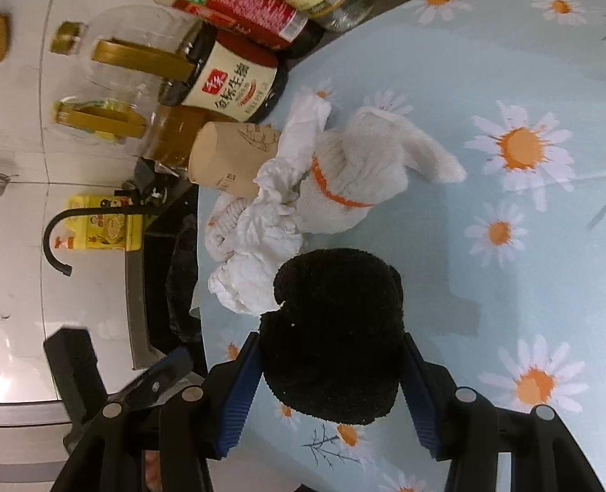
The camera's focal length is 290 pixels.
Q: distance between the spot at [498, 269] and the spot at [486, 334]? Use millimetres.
I'd say 37 mm.

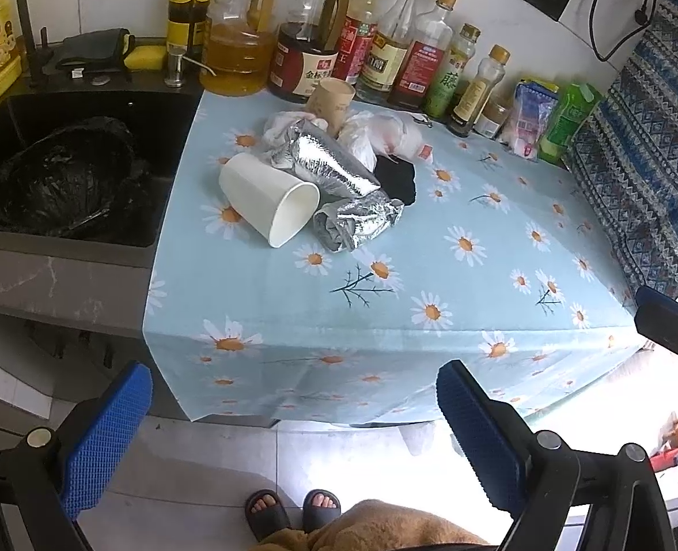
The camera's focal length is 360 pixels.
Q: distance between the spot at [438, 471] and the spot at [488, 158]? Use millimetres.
I'd say 1102 mm.

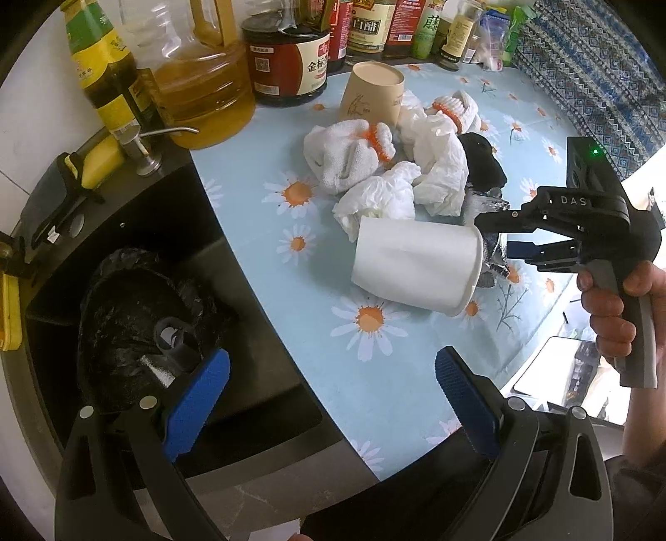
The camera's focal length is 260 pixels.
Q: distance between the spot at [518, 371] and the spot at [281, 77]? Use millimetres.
I'd say 416 mm.

